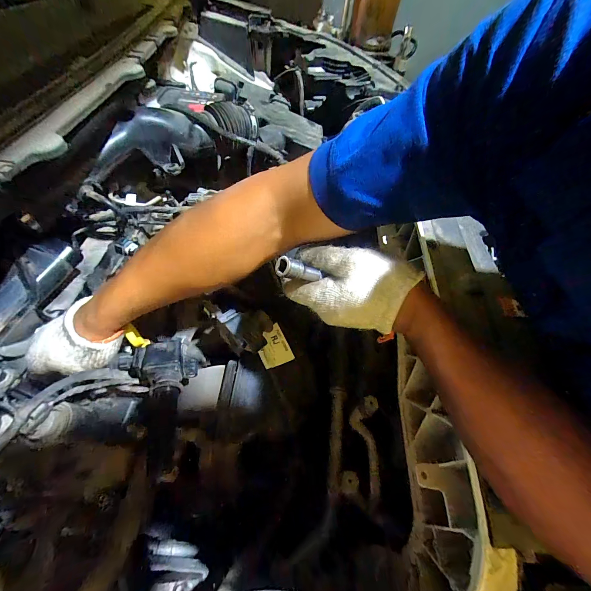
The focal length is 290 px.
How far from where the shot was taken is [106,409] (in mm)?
370

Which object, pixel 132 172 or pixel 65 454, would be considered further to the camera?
pixel 132 172

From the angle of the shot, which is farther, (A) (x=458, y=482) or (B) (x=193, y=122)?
(B) (x=193, y=122)

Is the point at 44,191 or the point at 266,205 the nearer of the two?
the point at 266,205

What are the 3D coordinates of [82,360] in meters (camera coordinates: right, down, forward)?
(-0.240, 0.073, 0.330)

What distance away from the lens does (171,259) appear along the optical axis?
28.5 cm

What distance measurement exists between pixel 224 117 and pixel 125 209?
0.263 metres

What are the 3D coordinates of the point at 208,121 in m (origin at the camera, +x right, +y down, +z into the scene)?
(-0.169, -0.339, 0.559)

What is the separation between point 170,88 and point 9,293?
2.125ft

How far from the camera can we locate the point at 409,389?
0.357 m

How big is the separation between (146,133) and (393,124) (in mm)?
469

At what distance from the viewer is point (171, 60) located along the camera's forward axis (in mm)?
751

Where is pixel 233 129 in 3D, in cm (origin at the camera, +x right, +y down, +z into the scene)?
(-12.6, -33.7, 58.5)

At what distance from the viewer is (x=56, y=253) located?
40.2 cm

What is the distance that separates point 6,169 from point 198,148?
357mm

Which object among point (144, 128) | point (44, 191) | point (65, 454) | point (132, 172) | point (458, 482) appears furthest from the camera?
point (132, 172)

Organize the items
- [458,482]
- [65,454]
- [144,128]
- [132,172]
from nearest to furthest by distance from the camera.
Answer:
[458,482]
[65,454]
[144,128]
[132,172]

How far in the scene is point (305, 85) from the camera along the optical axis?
2.756ft

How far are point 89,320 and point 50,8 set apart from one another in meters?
0.517

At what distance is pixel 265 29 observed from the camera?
0.936m

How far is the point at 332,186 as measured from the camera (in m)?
0.238

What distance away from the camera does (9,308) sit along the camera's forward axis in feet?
1.190

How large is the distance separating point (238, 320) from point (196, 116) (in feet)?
1.406
